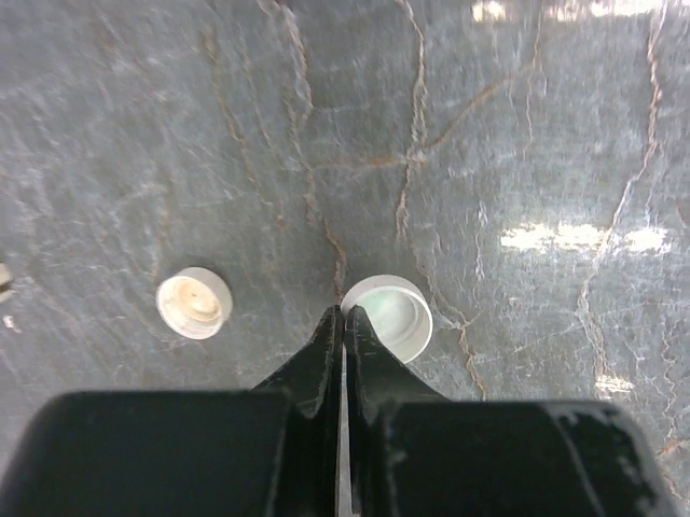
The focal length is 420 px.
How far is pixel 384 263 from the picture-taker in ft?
0.542

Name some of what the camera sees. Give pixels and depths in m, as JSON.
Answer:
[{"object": "white bottle cap", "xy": [390, 315], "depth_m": 0.155}, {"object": "cream cap", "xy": [194, 302], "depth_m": 0.188}]

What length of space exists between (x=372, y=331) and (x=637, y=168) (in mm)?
100

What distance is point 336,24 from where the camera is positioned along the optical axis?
0.136 meters

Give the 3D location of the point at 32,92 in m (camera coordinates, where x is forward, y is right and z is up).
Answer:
(0.168, -0.128, 0.068)

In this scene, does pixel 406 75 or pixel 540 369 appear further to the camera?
pixel 540 369

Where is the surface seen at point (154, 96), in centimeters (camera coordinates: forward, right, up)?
(15.8, -7.4, 6.2)

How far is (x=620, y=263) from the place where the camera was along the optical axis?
0.146m

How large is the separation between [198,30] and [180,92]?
0.023 metres

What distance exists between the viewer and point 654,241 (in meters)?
0.141

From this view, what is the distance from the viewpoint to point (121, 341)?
0.213m

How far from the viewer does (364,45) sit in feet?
0.448

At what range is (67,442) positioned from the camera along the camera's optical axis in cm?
3.2

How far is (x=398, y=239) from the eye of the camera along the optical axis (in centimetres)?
16.0

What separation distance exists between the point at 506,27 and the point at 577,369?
0.419 ft

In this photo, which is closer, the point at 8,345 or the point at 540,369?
the point at 540,369

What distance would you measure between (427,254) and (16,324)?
0.222 m

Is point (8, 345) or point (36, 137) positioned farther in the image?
point (8, 345)
